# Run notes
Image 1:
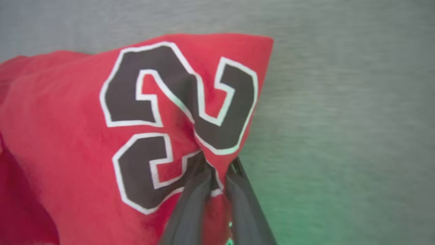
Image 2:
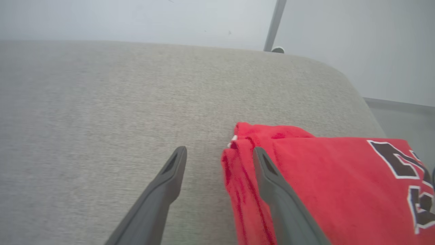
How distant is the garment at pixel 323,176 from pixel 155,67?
Straight line: 25.2 centimetres.
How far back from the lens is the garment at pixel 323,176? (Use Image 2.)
I'd say 13.8 centimetres.
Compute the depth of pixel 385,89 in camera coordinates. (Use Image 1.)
I'd say 9.3 centimetres.
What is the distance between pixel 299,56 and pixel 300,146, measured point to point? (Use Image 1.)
Looks like 5.6 centimetres.
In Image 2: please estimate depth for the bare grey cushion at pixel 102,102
19.9 centimetres or so.
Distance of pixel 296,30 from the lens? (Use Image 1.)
Estimated at 10.7 centimetres.
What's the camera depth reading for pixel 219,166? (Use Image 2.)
16.3 centimetres, roughly.
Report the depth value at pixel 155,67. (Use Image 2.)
It's 25.4 centimetres away.
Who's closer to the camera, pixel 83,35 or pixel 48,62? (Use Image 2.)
Pixel 48,62 is closer to the camera.
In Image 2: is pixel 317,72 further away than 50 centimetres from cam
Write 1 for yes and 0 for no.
0
